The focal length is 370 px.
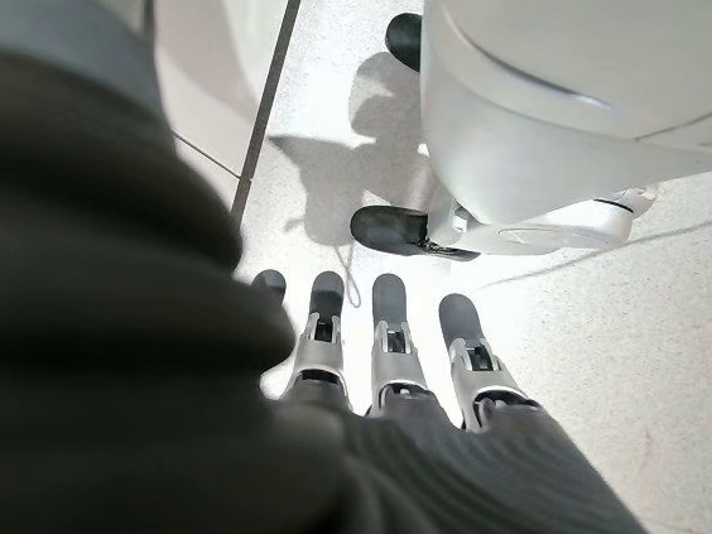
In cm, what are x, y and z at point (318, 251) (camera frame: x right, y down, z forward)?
(-5.4, -2.2, 53.3)

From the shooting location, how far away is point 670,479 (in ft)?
1.679

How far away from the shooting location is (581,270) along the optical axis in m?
0.531

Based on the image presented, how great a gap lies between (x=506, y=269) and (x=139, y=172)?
0.531 m

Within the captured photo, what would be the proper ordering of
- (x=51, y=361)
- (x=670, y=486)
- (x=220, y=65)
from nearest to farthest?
(x=51, y=361) < (x=220, y=65) < (x=670, y=486)

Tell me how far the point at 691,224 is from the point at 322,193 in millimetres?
483

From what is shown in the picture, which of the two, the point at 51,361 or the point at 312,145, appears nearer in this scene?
the point at 51,361

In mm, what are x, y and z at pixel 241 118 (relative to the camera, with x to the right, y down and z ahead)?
(-133, -173, 428)

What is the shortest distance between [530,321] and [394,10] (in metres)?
0.466

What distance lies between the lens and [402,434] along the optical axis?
6.7 centimetres

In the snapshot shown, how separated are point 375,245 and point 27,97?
47.2 cm

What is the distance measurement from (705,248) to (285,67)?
2.002 feet

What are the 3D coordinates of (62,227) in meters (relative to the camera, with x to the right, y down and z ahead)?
(-0.042, -0.006, 0.050)

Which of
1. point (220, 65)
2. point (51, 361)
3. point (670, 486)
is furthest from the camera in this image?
point (670, 486)

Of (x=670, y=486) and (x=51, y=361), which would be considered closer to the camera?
(x=51, y=361)

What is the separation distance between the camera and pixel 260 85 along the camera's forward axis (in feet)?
1.500

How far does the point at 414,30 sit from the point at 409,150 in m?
0.156

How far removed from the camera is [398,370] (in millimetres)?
94

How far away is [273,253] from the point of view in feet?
1.740

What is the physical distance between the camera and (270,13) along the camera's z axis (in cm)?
45.0

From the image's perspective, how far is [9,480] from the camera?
0.035 metres

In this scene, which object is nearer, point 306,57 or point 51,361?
point 51,361

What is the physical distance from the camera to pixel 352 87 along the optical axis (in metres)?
0.538
